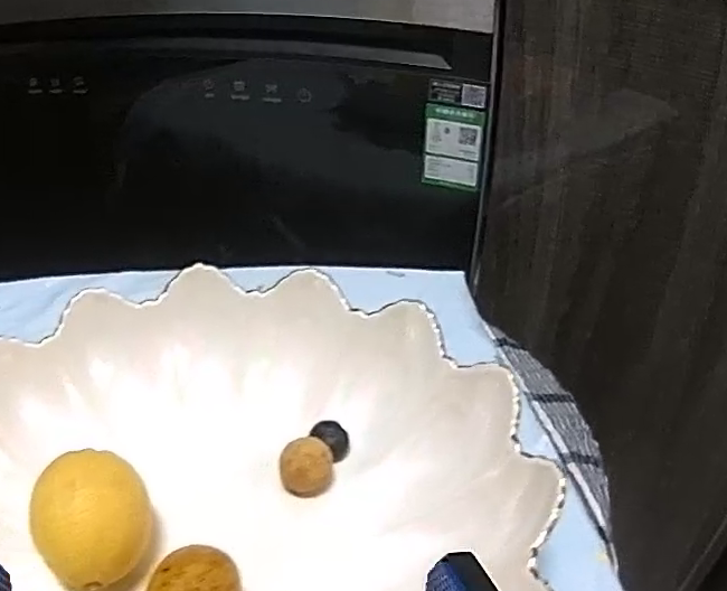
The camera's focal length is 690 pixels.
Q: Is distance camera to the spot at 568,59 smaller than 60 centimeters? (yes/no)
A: yes
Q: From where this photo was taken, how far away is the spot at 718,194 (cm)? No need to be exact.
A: Roughly 47 centimeters from the viewpoint.
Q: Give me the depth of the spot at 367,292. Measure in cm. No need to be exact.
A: I'd estimate 46 centimeters.
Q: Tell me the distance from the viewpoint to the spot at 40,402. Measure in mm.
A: 316 millimeters, roughly.
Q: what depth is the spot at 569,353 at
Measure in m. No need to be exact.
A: 0.58 meters, roughly.
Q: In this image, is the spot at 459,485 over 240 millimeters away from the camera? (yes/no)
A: yes
